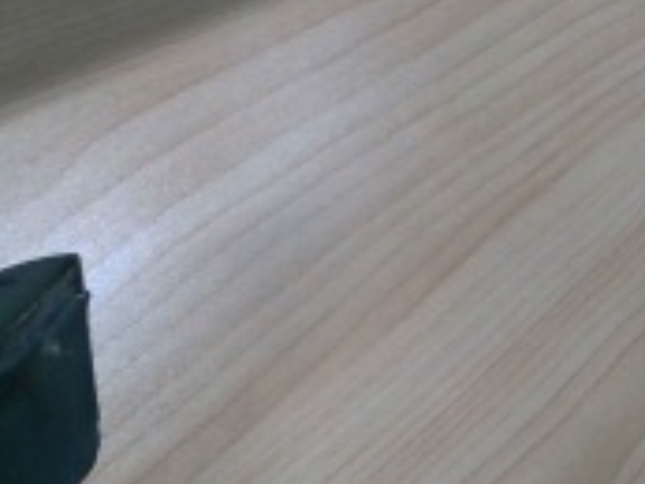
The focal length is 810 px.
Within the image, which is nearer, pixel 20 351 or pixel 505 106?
pixel 20 351

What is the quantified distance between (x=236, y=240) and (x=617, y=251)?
115 millimetres

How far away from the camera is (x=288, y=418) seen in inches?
6.79

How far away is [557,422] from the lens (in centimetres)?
19.8

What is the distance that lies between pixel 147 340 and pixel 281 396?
0.031 meters

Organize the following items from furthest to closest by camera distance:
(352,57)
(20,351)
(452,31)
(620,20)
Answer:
(620,20) → (452,31) → (352,57) → (20,351)

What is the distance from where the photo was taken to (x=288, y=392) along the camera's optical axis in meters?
0.175

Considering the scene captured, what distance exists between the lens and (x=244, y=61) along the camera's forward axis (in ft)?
0.693

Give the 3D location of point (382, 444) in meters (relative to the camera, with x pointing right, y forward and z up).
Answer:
(0.013, 0.178, -0.046)

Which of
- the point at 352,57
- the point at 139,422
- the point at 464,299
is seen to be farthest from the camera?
the point at 352,57

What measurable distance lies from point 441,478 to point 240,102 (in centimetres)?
10.3

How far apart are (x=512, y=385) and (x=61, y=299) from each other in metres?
0.132

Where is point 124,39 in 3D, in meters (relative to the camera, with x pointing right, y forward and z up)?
(-0.047, 0.200, 0.048)

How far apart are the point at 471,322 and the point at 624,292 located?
55mm

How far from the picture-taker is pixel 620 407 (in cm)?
20.8

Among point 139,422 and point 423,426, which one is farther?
point 423,426

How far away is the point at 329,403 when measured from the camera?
0.177m

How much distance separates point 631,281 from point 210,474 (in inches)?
5.37

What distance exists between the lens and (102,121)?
188mm

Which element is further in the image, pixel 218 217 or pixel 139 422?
pixel 218 217

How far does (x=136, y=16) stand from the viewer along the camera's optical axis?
0.204m

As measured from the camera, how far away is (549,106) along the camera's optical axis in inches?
9.80

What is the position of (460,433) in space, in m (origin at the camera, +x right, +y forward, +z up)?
(0.032, 0.186, -0.045)
